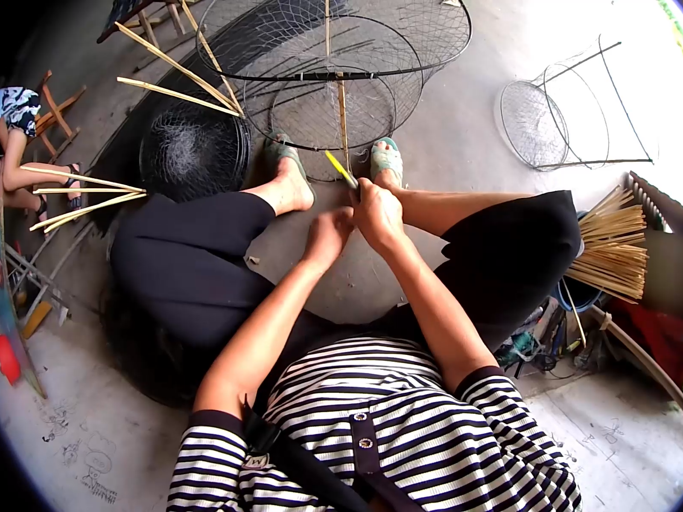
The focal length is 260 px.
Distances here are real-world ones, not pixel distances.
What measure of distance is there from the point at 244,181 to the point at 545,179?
944 mm

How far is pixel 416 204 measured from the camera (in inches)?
19.65

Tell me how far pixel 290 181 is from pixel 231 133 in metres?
0.191

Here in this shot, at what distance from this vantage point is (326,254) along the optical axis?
38.2cm

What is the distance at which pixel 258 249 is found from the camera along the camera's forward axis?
675 millimetres

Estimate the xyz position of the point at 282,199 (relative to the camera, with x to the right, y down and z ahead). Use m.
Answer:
(-0.127, -0.120, 0.543)

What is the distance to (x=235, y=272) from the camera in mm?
383

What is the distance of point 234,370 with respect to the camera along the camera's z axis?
285 mm

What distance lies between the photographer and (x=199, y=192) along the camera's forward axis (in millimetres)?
577

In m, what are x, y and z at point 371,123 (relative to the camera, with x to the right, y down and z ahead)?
(0.074, -0.344, 0.617)

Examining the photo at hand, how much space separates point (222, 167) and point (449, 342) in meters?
0.578

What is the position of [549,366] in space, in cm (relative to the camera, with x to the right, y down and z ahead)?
(74.0, 40.4, 66.6)

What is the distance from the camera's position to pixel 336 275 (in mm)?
680

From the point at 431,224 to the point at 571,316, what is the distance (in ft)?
2.660

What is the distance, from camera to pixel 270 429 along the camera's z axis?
0.222m

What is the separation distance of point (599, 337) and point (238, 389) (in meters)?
1.249

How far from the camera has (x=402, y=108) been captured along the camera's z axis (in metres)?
0.610
